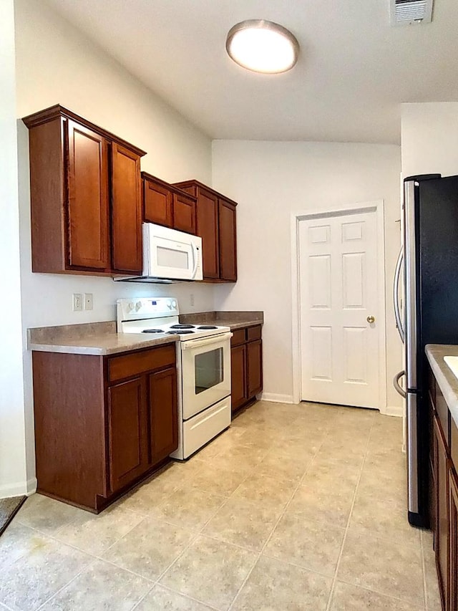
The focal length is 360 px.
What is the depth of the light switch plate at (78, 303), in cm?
243.6
